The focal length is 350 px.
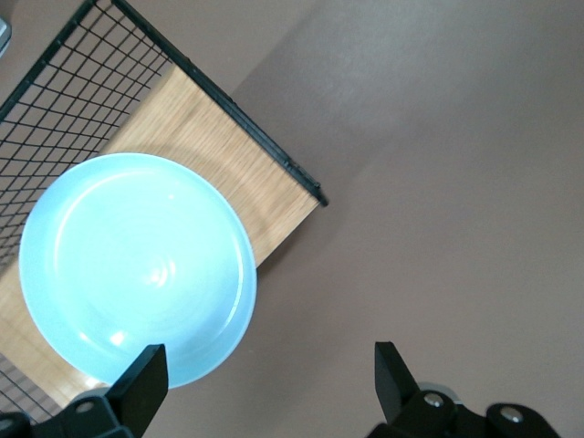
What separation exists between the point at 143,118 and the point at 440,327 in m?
0.40

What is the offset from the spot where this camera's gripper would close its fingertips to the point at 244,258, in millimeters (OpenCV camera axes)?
(-27, -31, 99)

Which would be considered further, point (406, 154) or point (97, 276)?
point (406, 154)

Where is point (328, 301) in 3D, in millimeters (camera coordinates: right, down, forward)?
(43, 101, 440)

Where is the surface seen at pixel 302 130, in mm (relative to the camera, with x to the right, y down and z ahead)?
(10, -105, 414)

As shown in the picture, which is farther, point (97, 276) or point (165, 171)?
point (97, 276)

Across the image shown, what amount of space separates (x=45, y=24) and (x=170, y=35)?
15.4 cm

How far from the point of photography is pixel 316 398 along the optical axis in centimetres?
45.9

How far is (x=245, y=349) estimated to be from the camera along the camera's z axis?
45.6 cm

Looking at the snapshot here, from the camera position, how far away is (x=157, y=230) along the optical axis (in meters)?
0.27

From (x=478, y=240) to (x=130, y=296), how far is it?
37.8 centimetres

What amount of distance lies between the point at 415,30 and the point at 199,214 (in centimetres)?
32.0

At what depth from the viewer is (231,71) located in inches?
16.16

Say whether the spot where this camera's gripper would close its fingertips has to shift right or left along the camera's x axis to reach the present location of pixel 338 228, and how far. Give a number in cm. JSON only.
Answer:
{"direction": "right", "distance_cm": 6.5}

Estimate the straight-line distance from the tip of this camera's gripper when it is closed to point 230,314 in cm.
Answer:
11.9

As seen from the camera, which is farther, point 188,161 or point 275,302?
point 275,302

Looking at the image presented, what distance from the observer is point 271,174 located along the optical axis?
0.27 m

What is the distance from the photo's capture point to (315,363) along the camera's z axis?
45.2cm

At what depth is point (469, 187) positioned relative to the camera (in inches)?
16.13

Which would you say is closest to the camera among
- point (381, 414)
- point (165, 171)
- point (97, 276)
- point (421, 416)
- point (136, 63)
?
point (421, 416)

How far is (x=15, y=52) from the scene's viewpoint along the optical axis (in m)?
0.43

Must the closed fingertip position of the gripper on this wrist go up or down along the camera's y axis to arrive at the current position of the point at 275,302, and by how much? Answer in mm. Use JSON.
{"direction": "down", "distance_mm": 43}

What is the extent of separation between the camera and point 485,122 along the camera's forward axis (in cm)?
39.9

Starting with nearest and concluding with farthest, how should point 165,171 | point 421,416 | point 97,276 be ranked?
point 421,416, point 165,171, point 97,276

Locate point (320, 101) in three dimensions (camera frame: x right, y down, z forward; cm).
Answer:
(3.1, -13.7, 40.8)

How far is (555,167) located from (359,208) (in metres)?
0.23

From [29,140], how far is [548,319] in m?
0.68
